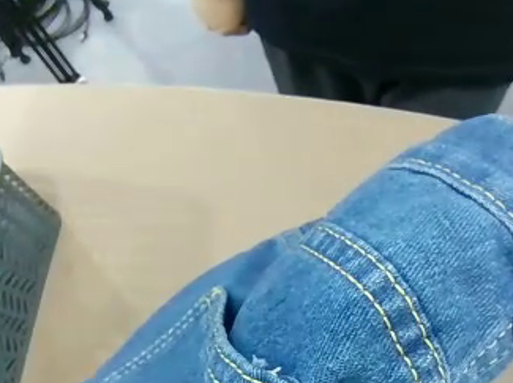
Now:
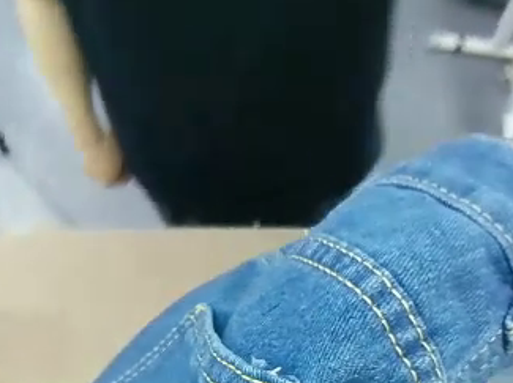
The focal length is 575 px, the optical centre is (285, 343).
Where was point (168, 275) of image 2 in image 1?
[356, 162]
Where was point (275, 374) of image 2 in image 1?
moved
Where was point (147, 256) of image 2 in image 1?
[329, 134]
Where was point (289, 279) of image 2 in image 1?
moved
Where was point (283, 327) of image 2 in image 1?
moved
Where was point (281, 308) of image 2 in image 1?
moved
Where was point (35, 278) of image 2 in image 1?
[171, 143]
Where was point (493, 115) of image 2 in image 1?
out of view
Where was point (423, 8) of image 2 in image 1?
out of view
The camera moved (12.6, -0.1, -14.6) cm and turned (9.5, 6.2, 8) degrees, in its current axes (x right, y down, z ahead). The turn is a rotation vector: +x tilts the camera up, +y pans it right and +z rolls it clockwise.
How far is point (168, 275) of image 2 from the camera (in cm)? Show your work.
In image 1: (356, 162)
Lens distortion: too large to triangulate
Estimated depth ≈ 64.2 cm
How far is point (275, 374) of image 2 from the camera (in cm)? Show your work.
In image 1: it moved, so can't triangulate
Estimated depth ≈ 13.0 cm
